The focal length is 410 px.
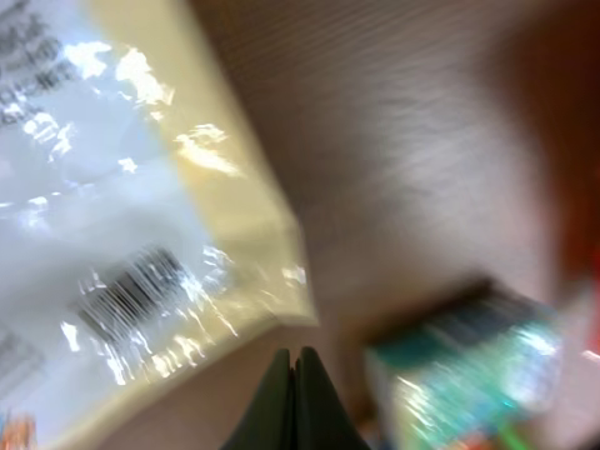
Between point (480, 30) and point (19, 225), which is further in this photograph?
point (480, 30)

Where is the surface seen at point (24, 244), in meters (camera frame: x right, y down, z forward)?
(-0.071, 0.005, 0.104)

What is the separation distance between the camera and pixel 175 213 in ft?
0.38

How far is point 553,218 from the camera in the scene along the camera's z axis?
0.18 m

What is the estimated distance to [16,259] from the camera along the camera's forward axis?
0.10 metres

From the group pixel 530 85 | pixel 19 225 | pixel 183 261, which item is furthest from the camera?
pixel 530 85

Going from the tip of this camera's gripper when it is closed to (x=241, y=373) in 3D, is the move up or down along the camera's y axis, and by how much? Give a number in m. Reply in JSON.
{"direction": "down", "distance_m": 0.022}

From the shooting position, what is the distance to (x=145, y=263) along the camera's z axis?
11.9cm

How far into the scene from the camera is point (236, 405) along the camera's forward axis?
15.9cm

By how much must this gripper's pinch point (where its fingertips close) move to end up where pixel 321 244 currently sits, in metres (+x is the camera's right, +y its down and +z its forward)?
(0.009, -0.027, 0.045)

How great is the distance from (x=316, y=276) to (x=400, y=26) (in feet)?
0.28

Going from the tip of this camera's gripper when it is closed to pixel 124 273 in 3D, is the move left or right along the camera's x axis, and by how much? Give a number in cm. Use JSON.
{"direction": "left", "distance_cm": 5.0}

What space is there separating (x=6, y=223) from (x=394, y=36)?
0.12m

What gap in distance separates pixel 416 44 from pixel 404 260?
7.8 centimetres

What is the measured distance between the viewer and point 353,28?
11.1 cm

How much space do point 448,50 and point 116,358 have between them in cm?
14.2

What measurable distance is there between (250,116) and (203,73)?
0.66 inches

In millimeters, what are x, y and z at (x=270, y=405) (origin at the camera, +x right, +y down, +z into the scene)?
(-5, 30, 67)

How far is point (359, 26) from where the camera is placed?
0.367 ft

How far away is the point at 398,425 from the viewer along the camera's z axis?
167 millimetres

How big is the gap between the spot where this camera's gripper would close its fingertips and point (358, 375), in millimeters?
94

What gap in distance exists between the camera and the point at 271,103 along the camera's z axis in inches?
4.42

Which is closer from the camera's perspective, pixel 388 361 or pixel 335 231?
pixel 335 231

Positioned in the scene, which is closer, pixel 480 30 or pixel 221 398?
pixel 480 30

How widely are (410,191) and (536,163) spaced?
0.198 feet

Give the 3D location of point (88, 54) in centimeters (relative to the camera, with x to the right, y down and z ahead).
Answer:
(-4.8, -3.9, 9.2)

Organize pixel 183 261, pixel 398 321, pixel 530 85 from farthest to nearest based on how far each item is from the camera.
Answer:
1. pixel 398 321
2. pixel 530 85
3. pixel 183 261
